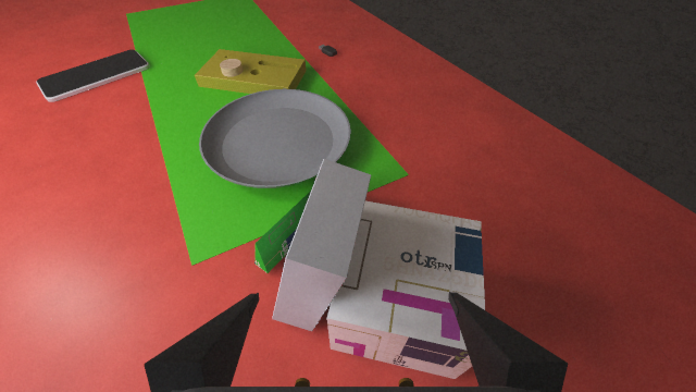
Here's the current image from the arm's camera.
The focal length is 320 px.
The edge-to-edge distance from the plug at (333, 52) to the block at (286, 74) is 6.2cm.
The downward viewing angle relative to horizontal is 51°.
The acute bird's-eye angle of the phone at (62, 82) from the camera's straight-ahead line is 46°.
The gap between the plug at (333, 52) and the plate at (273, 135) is 15.0cm.
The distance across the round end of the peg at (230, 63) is 3.3cm.
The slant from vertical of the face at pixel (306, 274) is 0°.
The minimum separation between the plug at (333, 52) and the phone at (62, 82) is 29.8cm.
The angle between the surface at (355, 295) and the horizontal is 0°.
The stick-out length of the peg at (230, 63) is 1.3cm.
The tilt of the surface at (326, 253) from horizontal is 14°.
